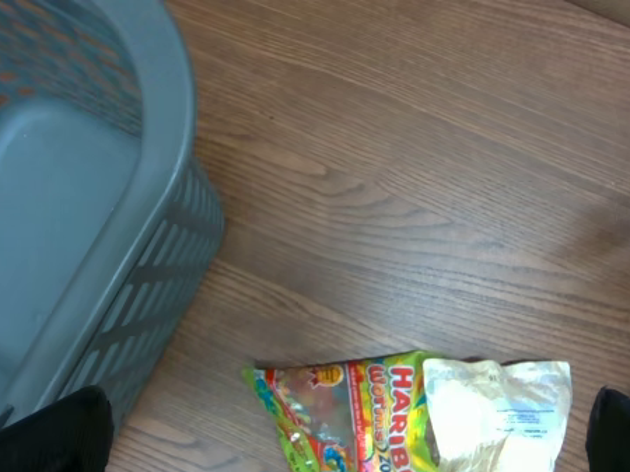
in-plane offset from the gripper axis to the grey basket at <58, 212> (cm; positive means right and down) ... (-28, 8)
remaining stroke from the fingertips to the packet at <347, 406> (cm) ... 22
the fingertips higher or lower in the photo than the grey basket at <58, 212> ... lower
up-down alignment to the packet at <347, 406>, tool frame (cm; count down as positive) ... 22
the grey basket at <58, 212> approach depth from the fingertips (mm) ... 335
